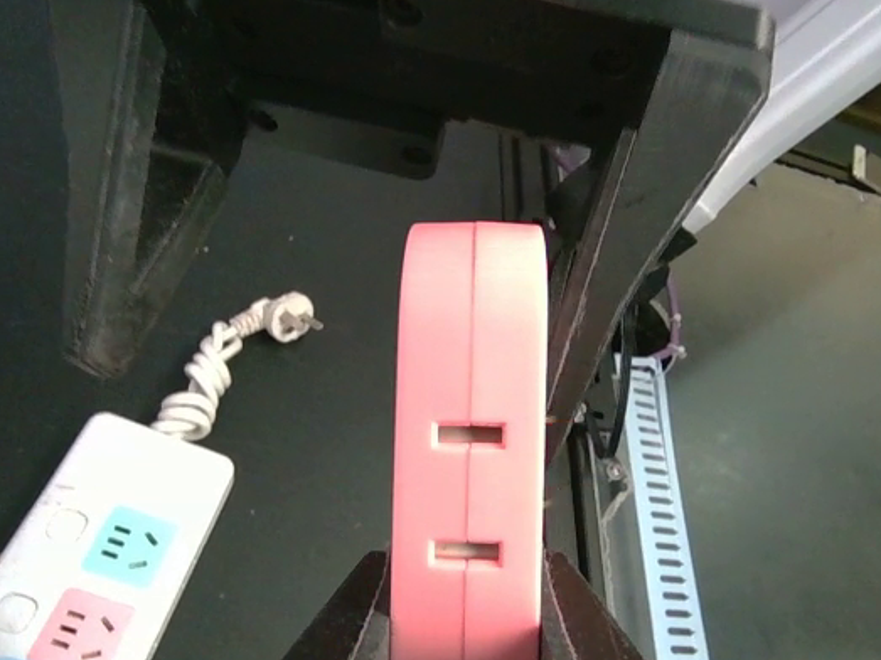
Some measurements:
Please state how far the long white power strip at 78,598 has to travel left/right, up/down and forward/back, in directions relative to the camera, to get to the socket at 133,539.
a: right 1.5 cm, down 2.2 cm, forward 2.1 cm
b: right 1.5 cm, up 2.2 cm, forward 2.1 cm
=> b
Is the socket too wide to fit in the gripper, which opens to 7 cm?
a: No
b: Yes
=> a
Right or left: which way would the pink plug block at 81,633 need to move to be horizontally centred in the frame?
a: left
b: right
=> b
